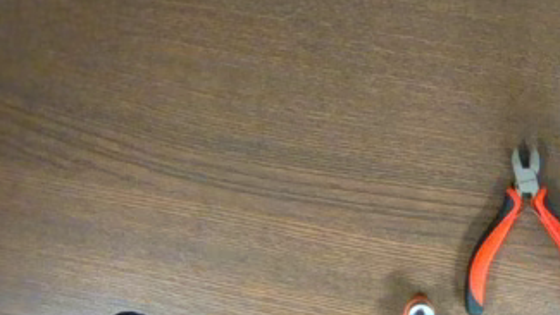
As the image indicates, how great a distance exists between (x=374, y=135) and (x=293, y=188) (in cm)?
6.4

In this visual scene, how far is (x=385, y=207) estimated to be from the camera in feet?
1.180

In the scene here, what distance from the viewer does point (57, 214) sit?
0.409 m

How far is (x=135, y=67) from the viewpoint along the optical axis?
40.3 centimetres

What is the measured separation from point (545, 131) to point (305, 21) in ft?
0.573

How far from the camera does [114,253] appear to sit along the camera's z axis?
39.9 centimetres

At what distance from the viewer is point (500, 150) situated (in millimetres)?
345

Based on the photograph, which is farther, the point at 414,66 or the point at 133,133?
the point at 133,133

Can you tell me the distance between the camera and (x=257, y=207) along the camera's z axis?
0.379m

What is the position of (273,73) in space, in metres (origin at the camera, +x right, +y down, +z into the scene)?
(-0.003, -0.057, 0.381)

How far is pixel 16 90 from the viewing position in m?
0.421

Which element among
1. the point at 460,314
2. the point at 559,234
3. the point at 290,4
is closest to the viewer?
the point at 559,234

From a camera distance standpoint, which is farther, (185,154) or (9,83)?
(9,83)

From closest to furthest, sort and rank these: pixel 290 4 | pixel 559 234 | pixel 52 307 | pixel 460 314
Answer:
pixel 559 234 < pixel 460 314 < pixel 290 4 < pixel 52 307

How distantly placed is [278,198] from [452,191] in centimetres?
11.4

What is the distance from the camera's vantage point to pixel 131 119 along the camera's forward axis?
40.1 centimetres

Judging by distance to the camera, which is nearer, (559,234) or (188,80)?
(559,234)

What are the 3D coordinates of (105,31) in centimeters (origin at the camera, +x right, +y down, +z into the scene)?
(-11.8, -8.8, 40.9)

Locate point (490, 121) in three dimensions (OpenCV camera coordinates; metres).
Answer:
(0.137, -0.024, 0.347)

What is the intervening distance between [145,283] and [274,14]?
0.654 ft

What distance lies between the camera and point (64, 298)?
405mm

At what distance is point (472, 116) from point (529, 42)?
0.062 metres

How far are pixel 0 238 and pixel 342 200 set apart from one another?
9.26 inches
